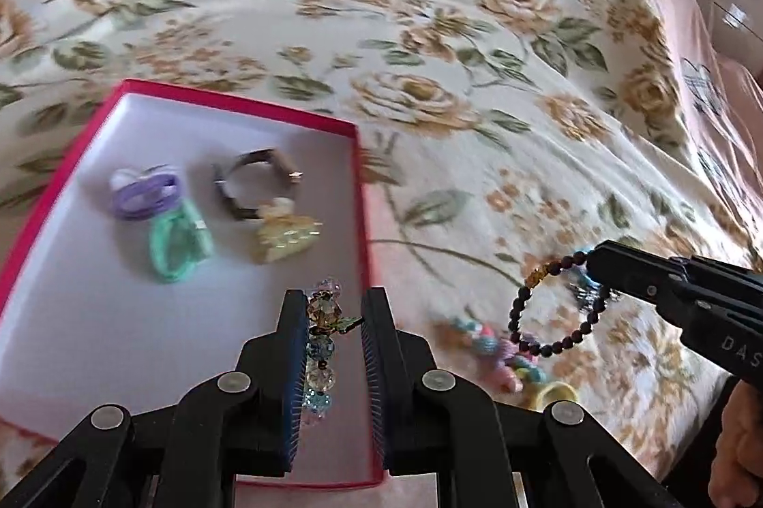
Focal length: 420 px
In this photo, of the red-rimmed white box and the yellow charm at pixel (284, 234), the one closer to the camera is the red-rimmed white box.
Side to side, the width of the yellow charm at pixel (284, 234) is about 3.8 cm.
